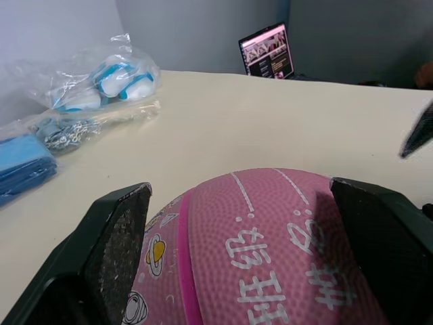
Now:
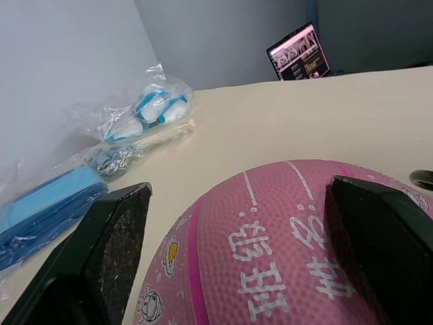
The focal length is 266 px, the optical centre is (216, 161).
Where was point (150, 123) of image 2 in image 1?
[110, 97]
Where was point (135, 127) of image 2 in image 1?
[92, 99]
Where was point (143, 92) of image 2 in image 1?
[106, 62]
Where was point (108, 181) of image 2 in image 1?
[56, 156]
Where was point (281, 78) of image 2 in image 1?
[248, 72]
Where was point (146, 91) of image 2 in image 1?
[109, 61]
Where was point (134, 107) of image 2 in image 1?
[94, 78]
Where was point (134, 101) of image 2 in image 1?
[93, 70]
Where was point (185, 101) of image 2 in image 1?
[151, 80]
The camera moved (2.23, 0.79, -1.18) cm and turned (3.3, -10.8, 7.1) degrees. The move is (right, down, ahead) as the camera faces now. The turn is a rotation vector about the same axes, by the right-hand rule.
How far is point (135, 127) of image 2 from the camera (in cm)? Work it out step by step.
Match in image 1: (92, 99)
Lens distortion: small
Corrected for the turn = (92, 99) rotated by (-3.3, 10.8, -7.1) degrees = (144, 130)
Parallax in x = 144 - 135 = 9 px, too small to triangulate
Depth ≈ 59.0 cm
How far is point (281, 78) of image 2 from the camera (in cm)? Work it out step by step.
Match in image 1: (248, 72)
Lens distortion: small
Corrected for the turn = (248, 72) rotated by (-3.3, 10.8, -7.1) degrees = (289, 79)
Parallax in x = 289 - 281 = 8 px, too small to triangulate
Depth ≈ 88.3 cm
